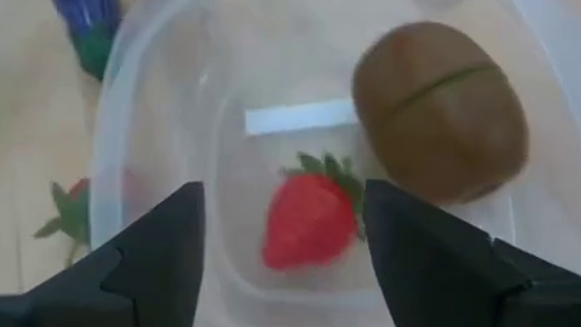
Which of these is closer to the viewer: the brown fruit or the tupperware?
The brown fruit

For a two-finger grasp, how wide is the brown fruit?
4.7 centimetres

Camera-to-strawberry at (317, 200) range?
15.4 centimetres

